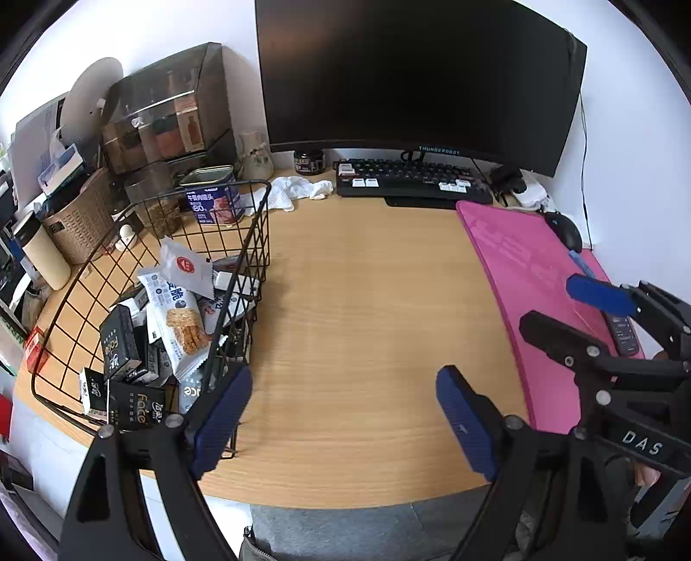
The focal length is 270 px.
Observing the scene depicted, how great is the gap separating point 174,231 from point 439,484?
522 millimetres

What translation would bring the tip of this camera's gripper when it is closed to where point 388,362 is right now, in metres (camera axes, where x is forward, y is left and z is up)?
(0.124, -0.046, -0.034)

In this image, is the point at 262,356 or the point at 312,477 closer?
the point at 312,477

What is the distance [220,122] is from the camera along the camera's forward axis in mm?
390

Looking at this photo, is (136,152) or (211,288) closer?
(211,288)

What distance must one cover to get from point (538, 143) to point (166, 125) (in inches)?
25.78

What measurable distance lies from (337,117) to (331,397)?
369mm

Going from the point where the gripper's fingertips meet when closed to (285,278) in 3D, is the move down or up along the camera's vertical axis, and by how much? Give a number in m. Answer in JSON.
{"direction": "up", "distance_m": 0.053}

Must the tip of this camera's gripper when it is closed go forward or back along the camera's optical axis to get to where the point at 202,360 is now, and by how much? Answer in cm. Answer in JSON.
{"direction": "forward", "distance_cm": 6.7}

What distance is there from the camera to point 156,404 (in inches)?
7.48

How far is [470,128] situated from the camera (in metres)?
0.330

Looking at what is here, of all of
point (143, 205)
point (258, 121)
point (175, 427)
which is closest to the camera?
point (175, 427)

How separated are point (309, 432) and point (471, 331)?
8.01 inches

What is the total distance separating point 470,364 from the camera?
0.250 m

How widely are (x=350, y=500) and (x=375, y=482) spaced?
0.027 m

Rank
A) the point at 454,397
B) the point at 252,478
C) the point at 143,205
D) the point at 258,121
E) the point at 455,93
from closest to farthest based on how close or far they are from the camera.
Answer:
1. the point at 454,397
2. the point at 252,478
3. the point at 455,93
4. the point at 143,205
5. the point at 258,121

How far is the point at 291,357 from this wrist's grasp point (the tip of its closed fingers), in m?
0.140

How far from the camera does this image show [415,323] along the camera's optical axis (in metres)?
0.283

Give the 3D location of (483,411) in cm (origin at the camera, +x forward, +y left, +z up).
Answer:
(7.5, -4.8, -4.0)

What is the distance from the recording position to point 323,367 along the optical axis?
0.825ft

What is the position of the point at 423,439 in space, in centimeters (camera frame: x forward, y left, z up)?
(20.3, -7.2, -13.1)

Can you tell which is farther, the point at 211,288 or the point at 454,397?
the point at 211,288

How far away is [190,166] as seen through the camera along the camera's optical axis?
1.217ft

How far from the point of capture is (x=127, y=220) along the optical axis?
370 mm

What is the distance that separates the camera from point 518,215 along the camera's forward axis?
42.9cm

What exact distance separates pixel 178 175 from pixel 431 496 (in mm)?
568

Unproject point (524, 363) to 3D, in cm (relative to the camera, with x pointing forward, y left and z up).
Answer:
(24.1, -20.6, -7.9)
